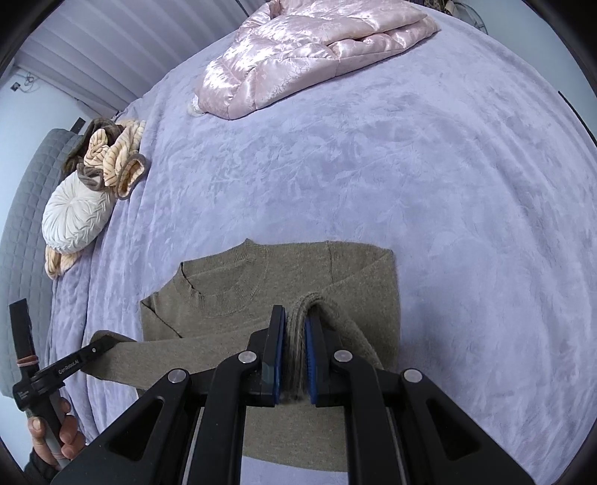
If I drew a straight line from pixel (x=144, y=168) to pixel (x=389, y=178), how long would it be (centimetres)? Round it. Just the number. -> 61
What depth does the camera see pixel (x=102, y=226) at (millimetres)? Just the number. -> 559
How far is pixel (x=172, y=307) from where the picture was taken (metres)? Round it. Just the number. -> 0.34
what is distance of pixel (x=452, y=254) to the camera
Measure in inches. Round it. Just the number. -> 8
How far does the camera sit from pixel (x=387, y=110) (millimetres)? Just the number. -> 271
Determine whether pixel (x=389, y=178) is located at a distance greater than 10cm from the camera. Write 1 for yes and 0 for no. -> 1
